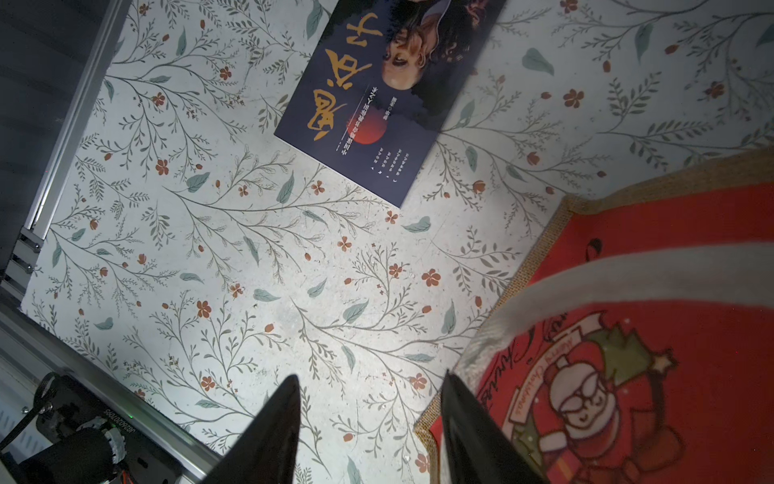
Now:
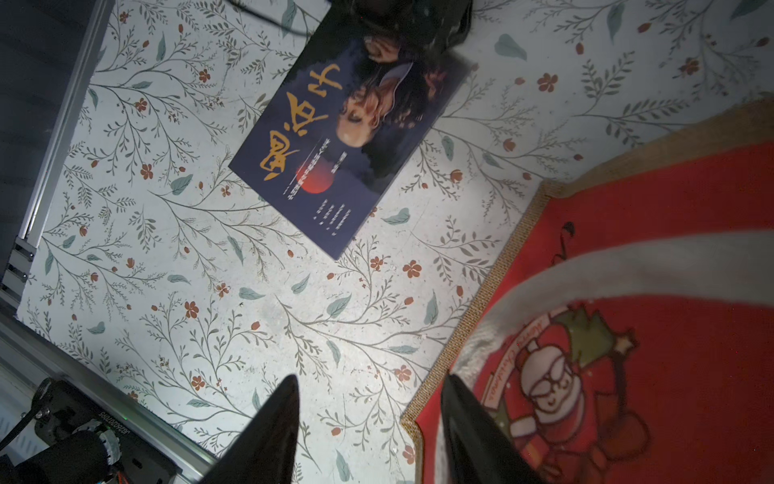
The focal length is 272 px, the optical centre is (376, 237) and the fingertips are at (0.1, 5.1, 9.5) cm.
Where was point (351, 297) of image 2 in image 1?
[368, 303]
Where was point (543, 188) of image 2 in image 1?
[566, 203]
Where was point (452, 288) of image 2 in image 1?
[470, 298]
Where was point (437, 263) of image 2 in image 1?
[456, 273]
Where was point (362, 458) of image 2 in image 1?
[374, 465]
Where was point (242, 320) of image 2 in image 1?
[256, 322]
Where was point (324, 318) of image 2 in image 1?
[340, 323]
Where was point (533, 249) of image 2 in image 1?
[555, 264]
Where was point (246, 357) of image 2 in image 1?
[259, 359]
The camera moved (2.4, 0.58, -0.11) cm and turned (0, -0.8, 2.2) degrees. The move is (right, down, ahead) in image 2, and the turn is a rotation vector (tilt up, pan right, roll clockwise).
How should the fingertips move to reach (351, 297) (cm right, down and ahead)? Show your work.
In image 1: (368, 303)
Lens distortion: small
With the camera's turn undone = (368, 303) rotated by (0, 0.8, -2.2) degrees = (374, 303)
Shift in x = 374 - 351 = 23 px
Pixels from centre = 374 - 376 = -2 px
Depth = (focal length * move right - pixels from centre * move ahead) / shift = (272 * 2.4 - (-2) * (-0.11)) / 23 = (652.8 - 0.22) / 23 = 652.58 / 23 = 28.4 cm
Right of the camera ~ -2.5 cm
Down from the camera ~ 5.8 cm
From the fingertips = (right, down, depth) - fingertips = (-2.5, 5.8, 28.4) - (0.1, 5.1, 9.5) = (-2.6, 0.7, 18.9) cm
Is that point where the fingertips would close? no
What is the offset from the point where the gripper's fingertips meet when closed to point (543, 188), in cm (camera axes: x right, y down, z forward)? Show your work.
In image 1: (566, 203)
Lens distortion: small
With the camera's turn undone = (566, 203) rotated by (0, 0.8, -2.2) degrees = (570, 195)
Shift in x = 570 - 543 = 27 px
Pixels from centre = 570 - 376 = 194 px
Depth = (focal length * move right - pixels from centre * move ahead) / shift = (272 * 2.4 - 194 * (-0.11)) / 27 = (652.8 - (-21.34)) / 27 = 674.14 / 27 = 25.0 cm
Right of the camera ~ 15.4 cm
Down from the camera ~ -4.2 cm
From the fingertips = (right, down, depth) - fingertips = (15.4, -4.2, 25.0) - (0.1, 5.1, 9.5) = (15.3, -9.3, 15.5) cm
Is that point where the fingertips would close? no
